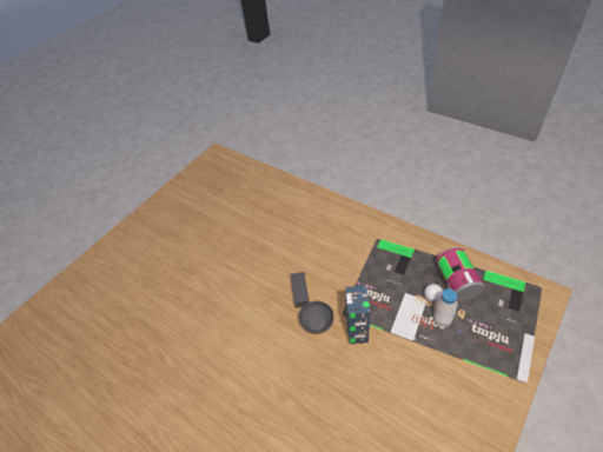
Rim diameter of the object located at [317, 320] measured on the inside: 79 millimeters
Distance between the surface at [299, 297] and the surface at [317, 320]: 70 millimeters
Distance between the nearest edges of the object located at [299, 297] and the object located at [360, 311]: 94 millimeters
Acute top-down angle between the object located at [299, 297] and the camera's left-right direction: 82 degrees
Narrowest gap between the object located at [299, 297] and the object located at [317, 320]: 10 millimeters
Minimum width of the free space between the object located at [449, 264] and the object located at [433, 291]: 16 millimeters
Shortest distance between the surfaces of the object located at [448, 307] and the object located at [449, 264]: 26 millimeters
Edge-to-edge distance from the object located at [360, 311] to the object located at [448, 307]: 155 millimeters
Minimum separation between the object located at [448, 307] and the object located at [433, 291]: 14 millimeters
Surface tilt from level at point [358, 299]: 0 degrees
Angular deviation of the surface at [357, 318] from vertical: 1 degree
